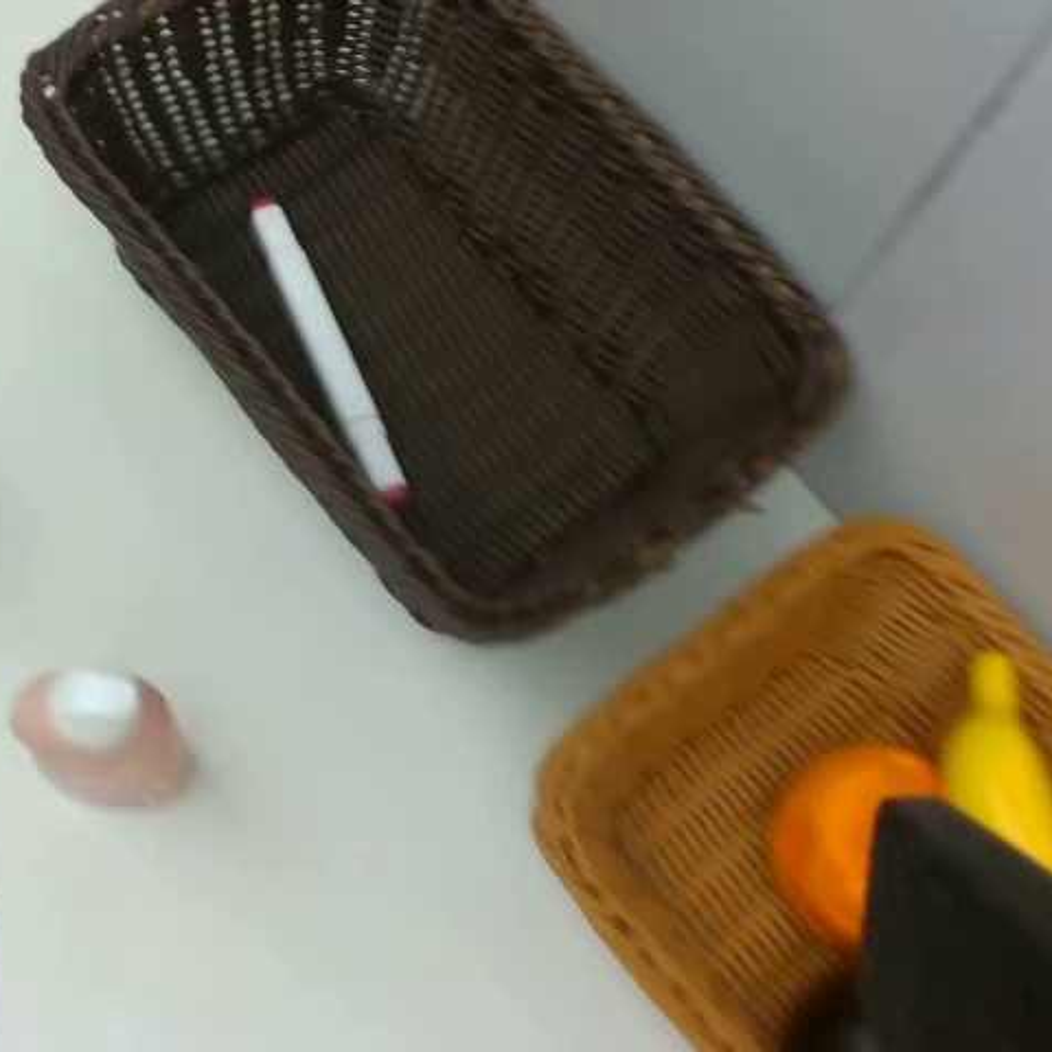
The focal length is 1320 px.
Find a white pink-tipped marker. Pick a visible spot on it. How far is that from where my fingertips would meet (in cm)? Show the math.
Where the fingertips would meet: at (436, 875), depth ≈ 12.0 cm
White pink-tipped marker: at (325, 342), depth ≈ 54.3 cm
Forward = object depth − fingertip depth = 54.3 − 12.0 = 42.3 cm
Right of the fingertips ≈ -2.9 cm
Down from the fingertips ≈ -11.0 cm
Straight-line distance = √(forward² + right² + down²) = √(42.3² + (-2.9)² + (-11.0)²) = 43.8 cm
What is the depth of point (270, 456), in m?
0.55
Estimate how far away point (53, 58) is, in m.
0.50
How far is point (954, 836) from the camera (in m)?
0.11
